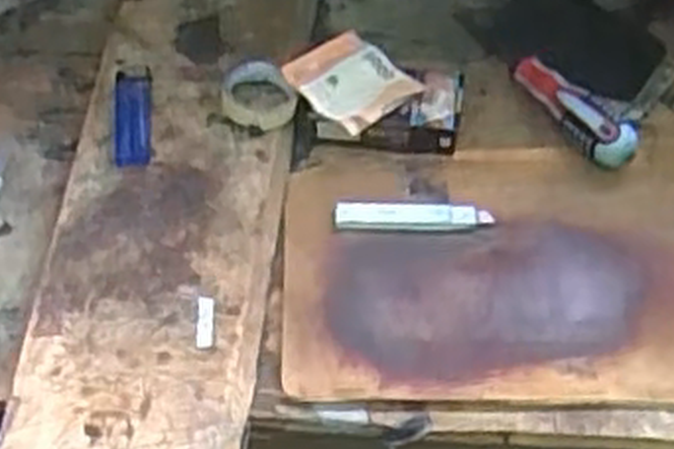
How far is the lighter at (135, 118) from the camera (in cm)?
71.3
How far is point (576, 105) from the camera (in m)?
0.69
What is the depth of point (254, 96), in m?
0.70
